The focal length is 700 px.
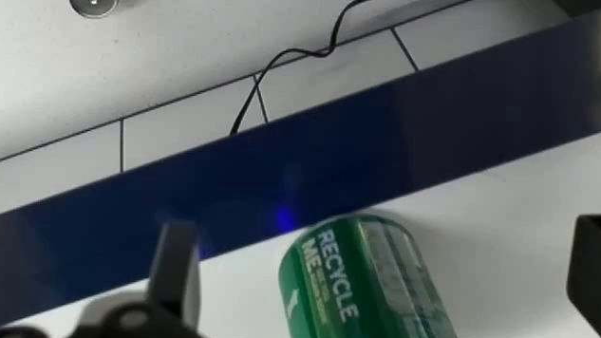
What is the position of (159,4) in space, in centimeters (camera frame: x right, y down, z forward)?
(-18.2, -21.3, 89.2)

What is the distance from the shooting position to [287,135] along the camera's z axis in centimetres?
31.2

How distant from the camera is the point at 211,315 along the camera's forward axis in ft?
0.94

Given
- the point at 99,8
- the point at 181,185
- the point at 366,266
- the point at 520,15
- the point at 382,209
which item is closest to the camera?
the point at 366,266

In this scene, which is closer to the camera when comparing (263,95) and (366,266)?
(366,266)

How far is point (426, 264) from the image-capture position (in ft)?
0.97

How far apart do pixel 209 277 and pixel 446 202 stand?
0.322ft

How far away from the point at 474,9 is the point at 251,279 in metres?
0.77

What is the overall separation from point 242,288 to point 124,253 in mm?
51

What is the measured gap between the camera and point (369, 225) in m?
0.26

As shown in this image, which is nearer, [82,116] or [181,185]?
[181,185]

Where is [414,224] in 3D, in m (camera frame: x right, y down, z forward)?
(0.045, 0.022, 0.281)

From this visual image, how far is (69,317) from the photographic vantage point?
0.27m

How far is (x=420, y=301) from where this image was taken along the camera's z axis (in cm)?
24.0

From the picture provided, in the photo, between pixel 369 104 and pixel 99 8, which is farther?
pixel 99 8

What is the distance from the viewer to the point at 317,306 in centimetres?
23.8

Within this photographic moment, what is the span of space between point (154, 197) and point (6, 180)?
735mm

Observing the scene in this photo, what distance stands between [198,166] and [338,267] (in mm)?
96

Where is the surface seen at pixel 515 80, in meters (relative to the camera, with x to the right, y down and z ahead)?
(0.090, -0.037, 0.302)

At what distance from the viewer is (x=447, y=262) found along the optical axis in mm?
297

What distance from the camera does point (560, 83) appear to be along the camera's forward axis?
0.965ft

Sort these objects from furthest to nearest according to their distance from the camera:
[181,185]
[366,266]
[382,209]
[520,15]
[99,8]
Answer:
[520,15], [99,8], [181,185], [382,209], [366,266]

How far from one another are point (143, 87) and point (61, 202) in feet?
2.20
